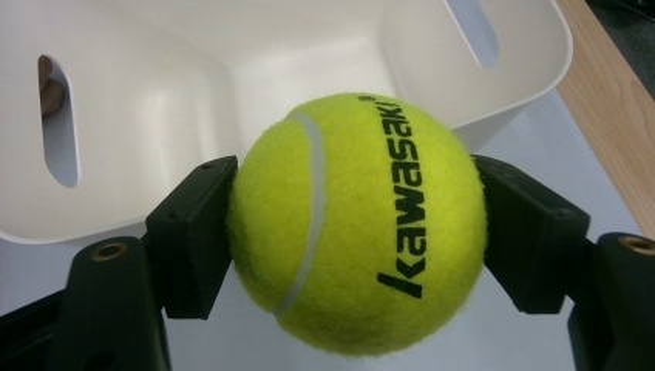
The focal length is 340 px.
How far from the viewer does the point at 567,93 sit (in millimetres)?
320

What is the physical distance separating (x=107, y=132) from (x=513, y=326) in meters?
0.321

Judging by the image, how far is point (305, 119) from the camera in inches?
3.28

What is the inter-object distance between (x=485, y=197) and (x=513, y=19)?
134 millimetres

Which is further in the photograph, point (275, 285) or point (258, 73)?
point (258, 73)

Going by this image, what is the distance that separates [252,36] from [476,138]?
21.7cm

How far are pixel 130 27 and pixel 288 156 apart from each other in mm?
244

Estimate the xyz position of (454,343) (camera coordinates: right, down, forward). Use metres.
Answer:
(0.093, 0.115, 0.243)

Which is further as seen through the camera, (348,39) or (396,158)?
(348,39)

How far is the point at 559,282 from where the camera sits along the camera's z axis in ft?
0.245

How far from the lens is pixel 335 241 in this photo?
7.0 centimetres

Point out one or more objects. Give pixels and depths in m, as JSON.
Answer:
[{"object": "tennis ball", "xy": [359, 224], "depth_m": 0.069}]

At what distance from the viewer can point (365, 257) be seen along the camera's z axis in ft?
0.228

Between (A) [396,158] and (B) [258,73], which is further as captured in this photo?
(B) [258,73]

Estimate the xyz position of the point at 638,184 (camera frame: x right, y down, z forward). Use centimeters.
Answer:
(27.5, 0.0, 29.4)

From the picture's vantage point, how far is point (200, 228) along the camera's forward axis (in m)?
0.073

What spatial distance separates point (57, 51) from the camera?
0.674ft

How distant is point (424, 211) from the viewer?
0.231 feet
